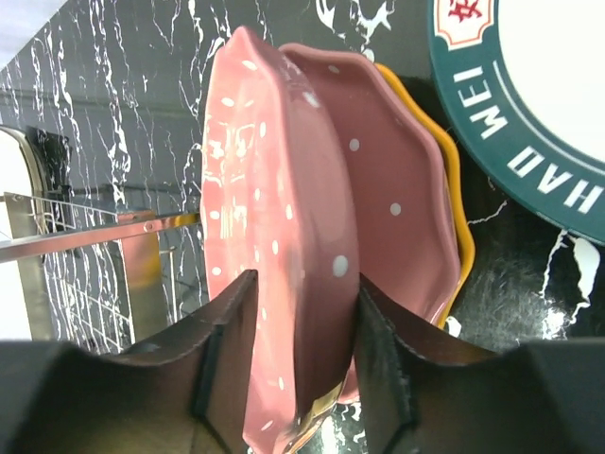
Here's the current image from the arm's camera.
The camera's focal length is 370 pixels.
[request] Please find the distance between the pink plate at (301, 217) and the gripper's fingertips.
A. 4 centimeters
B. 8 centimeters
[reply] A.
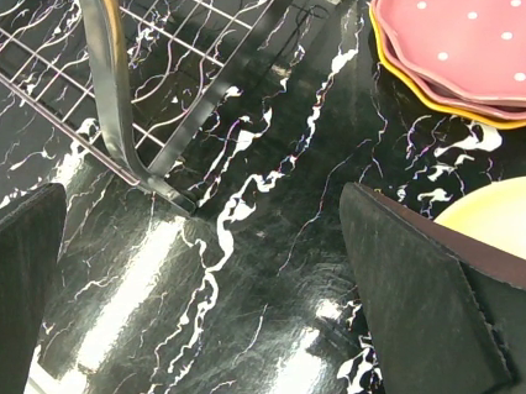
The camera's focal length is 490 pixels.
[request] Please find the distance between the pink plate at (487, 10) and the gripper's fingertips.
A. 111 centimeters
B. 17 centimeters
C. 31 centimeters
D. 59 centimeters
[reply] C.
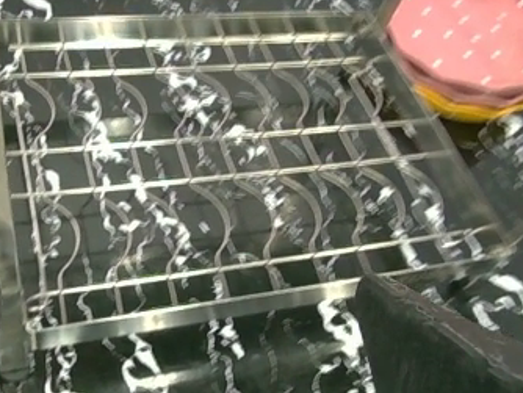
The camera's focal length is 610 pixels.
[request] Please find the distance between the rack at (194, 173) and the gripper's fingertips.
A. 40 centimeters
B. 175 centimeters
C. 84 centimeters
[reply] A.
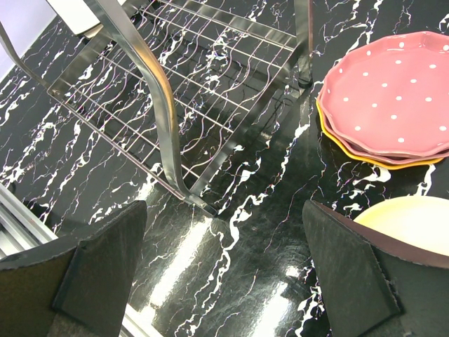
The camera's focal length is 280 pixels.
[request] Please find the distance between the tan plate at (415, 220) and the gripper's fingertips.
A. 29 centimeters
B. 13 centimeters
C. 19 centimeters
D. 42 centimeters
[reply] A.
